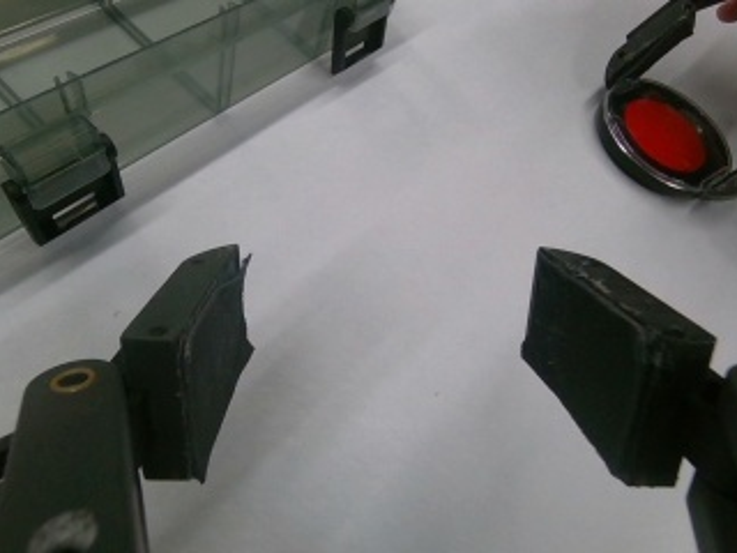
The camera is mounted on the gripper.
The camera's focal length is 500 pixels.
[INFO] case in frame: Yes
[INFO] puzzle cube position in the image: Not in view
